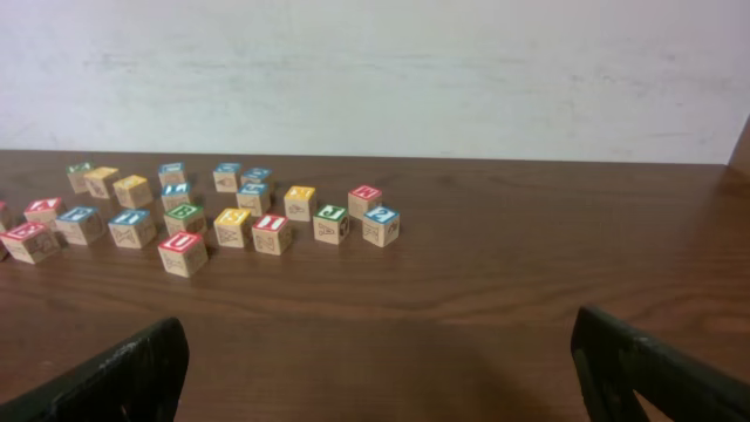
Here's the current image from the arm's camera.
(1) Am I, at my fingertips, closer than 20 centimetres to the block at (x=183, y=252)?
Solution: nope
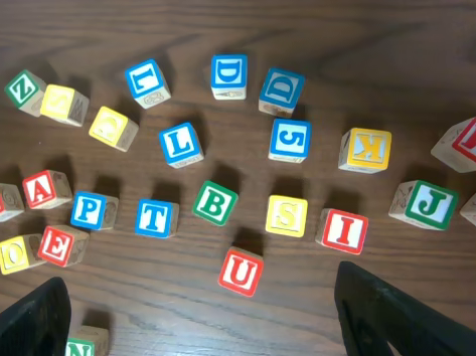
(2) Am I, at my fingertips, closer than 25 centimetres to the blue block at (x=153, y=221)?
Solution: yep
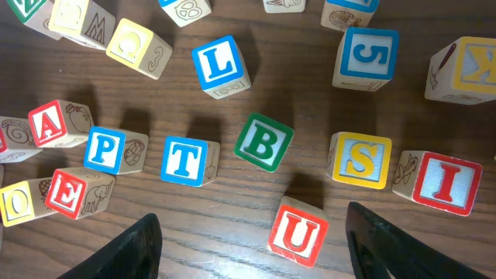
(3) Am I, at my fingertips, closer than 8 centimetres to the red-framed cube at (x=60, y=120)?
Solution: nope
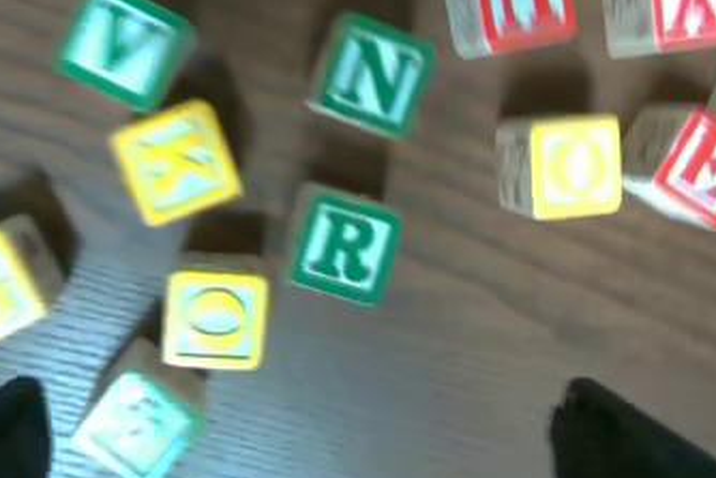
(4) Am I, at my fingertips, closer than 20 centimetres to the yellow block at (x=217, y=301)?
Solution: yep
